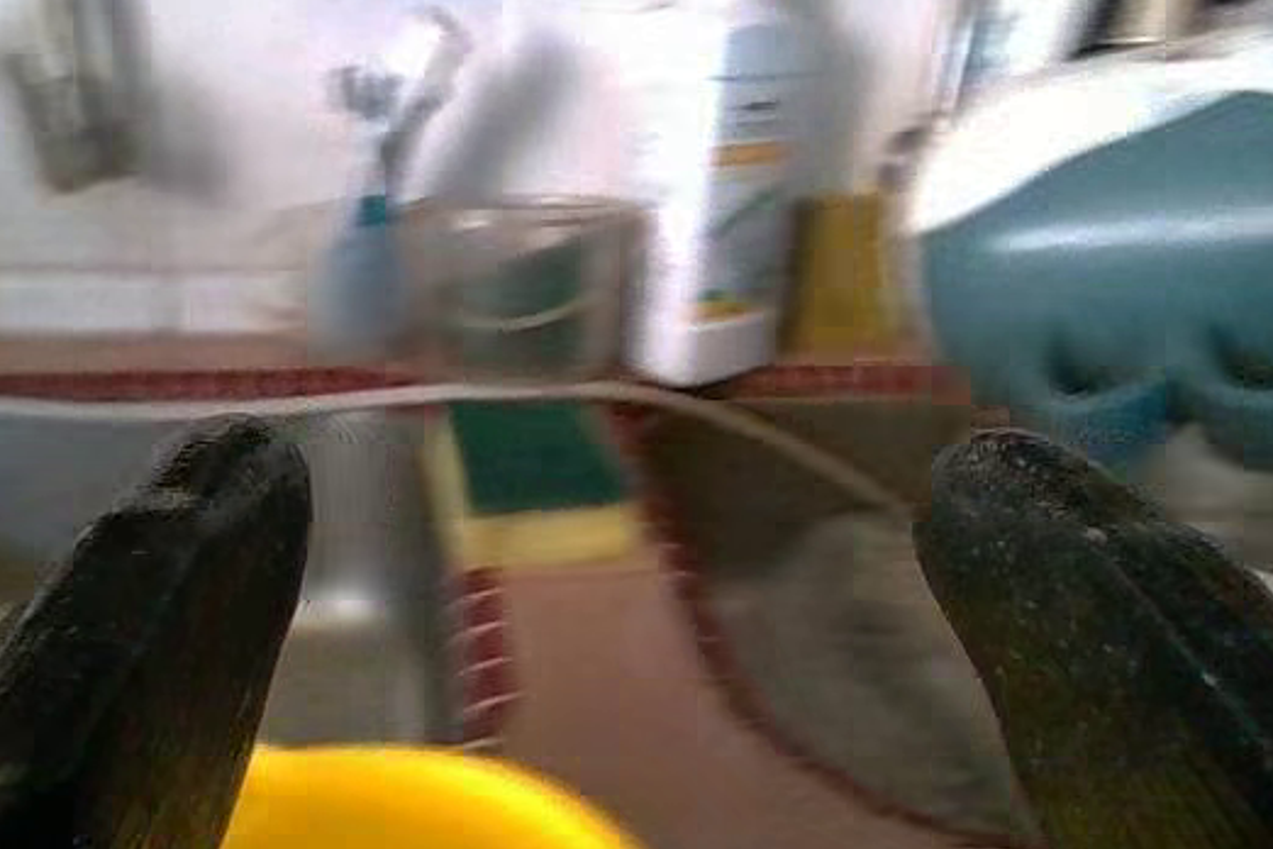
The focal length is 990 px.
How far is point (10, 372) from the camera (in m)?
0.522
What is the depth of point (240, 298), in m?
0.578
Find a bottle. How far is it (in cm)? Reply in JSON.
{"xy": [713, 57], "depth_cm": 45.8}
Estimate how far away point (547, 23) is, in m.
0.535
